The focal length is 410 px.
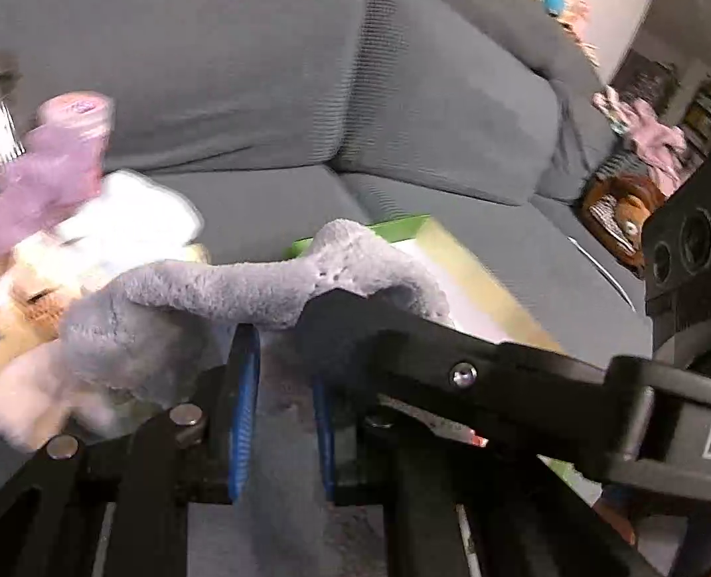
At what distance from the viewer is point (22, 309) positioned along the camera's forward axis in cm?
18.3

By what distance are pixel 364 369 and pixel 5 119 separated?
356 millimetres

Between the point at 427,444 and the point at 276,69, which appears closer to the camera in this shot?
the point at 427,444

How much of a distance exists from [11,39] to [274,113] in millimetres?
315

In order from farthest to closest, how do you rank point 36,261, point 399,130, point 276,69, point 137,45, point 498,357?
point 399,130
point 276,69
point 137,45
point 36,261
point 498,357

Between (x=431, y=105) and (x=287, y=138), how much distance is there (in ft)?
0.876

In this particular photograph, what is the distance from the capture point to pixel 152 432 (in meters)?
0.066

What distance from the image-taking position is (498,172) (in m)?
0.801

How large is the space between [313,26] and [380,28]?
0.479ft

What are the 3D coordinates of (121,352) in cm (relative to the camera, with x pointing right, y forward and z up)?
(-7.3, 11.4, -2.3)

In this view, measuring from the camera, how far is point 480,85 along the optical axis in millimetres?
649

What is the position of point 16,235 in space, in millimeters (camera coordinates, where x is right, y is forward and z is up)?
(-207, 185, 26)

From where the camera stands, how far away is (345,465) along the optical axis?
0.233ft

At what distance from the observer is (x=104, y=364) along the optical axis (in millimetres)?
115

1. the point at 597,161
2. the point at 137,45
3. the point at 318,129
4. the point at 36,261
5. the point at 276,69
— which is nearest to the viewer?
the point at 36,261

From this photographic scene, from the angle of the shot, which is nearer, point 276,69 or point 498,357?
point 498,357

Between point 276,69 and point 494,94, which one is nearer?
point 276,69

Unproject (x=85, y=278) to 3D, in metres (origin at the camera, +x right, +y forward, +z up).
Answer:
(-0.156, 0.201, 0.002)

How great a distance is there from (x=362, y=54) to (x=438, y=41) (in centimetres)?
14.0

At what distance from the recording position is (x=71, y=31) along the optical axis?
248 millimetres

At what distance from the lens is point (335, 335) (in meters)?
0.081

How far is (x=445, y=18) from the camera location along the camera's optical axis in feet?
1.837

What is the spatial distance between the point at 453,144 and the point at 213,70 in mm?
456
